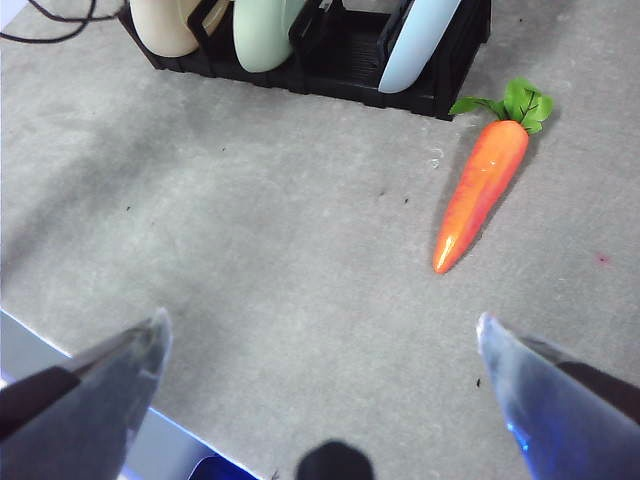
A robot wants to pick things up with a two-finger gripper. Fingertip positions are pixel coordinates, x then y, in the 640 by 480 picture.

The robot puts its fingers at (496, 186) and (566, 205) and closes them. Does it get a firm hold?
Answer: No

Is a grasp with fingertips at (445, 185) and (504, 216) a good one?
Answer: Yes

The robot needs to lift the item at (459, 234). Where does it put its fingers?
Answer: [[444, 191], [505, 215]]

